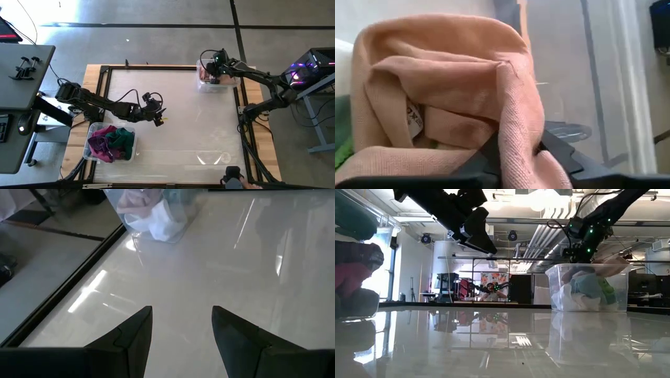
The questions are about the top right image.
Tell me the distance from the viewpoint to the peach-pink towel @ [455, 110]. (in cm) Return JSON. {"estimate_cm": 10.4}
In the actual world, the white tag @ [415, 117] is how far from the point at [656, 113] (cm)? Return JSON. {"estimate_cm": 257.0}
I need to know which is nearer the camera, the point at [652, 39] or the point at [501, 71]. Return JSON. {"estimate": "point at [501, 71]"}
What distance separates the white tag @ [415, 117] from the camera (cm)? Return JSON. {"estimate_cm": 10.3}
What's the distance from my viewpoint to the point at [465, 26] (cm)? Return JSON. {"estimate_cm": 10.7}
